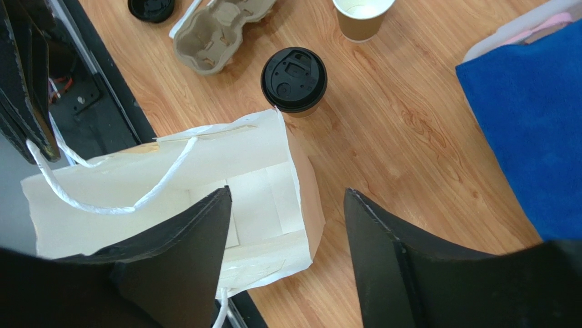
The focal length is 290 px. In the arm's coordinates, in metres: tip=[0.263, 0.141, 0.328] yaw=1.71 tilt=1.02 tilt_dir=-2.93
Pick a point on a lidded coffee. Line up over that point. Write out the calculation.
Lidded coffee: pixel (293, 78)
Going straight down, the gripper lands at: (311, 201)
Offset right in the image ~ -0.015 m
Offset up in the image ~ 0.157 m
Image right, in the arm's axes = (cos(yaw), sin(yaw)) = (cos(1.71), sin(1.71)) = (-0.139, 0.990)
Image up, in the arm's axes = (-sin(yaw), cos(yaw)) = (-0.990, -0.139)
Move = offset right * image right + offset up * image up = -0.015 * (-0.139, 0.990) + 0.157 * (-0.990, -0.139) = (-0.153, -0.037) m
New position = tip + move = (0.263, 0.141) + (-0.153, -0.037) = (0.110, 0.104) m
Length of the move = sqrt((-0.153)**2 + (-0.037)**2) = 0.157 m
Lined up already (within 0.02 m)? 0.157 >= 0.02, so no
